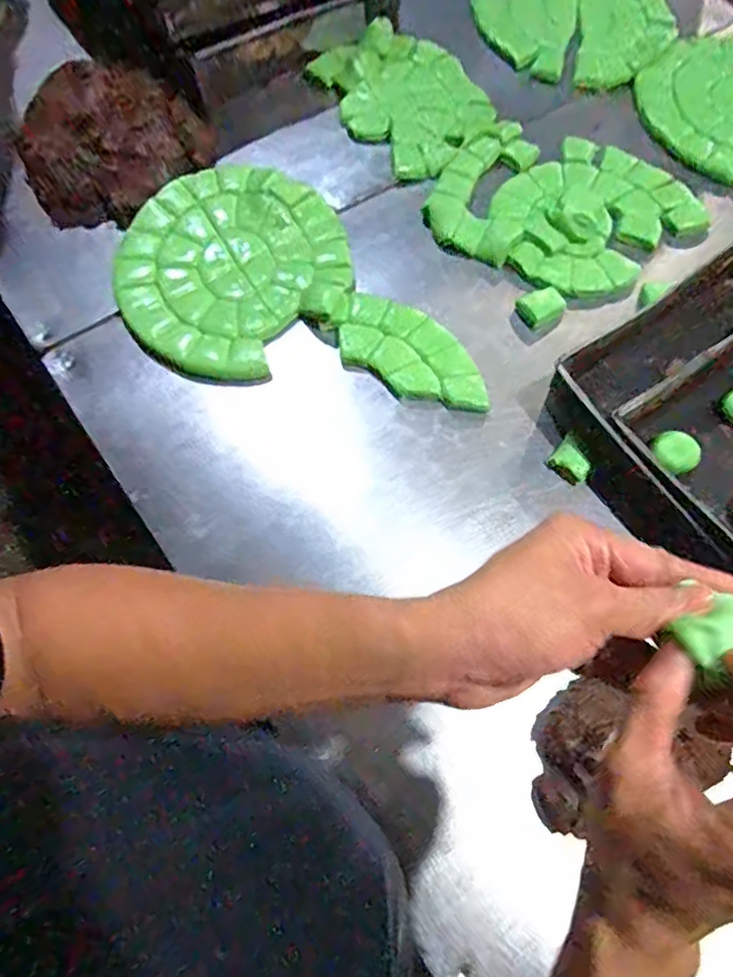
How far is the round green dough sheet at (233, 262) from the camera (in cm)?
72.9
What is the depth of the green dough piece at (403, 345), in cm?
69.7
